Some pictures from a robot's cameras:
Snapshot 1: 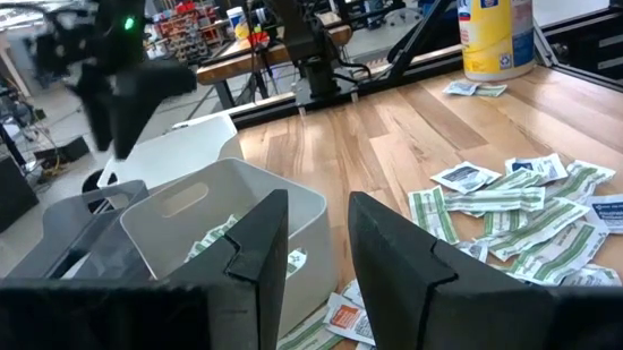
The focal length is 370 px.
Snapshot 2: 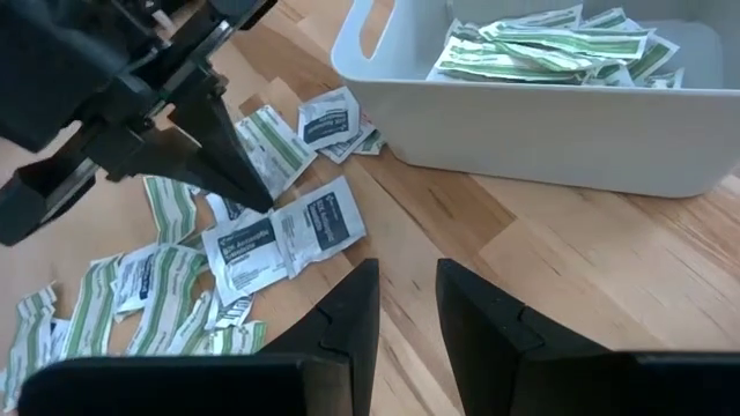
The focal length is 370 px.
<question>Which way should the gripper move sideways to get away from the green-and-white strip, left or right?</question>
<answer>Right.</answer>
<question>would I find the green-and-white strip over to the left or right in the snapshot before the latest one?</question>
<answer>Right.</answer>
